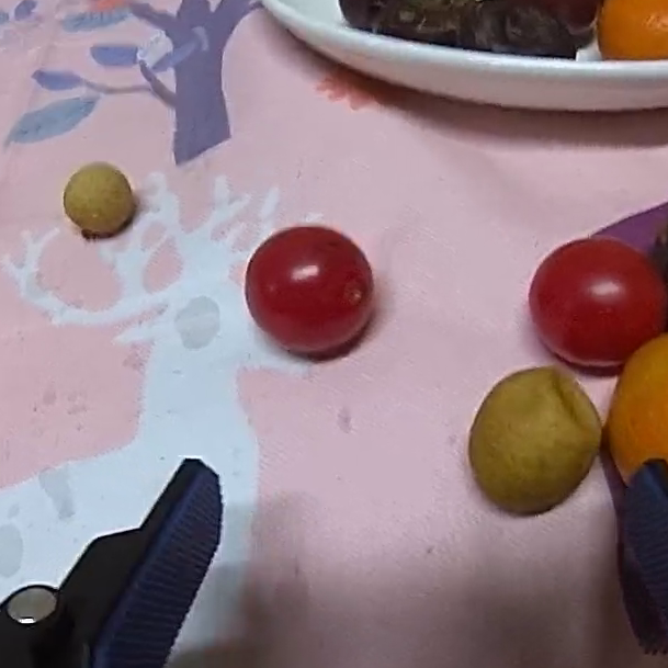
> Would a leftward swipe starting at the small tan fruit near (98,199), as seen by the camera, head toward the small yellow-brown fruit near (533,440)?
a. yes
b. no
b
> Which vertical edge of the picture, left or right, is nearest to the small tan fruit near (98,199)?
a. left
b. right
a
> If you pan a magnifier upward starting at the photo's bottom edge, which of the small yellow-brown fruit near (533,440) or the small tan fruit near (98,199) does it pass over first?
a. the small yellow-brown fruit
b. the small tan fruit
a
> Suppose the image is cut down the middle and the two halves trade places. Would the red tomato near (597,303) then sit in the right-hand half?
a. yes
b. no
b
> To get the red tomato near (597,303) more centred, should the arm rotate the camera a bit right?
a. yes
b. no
a
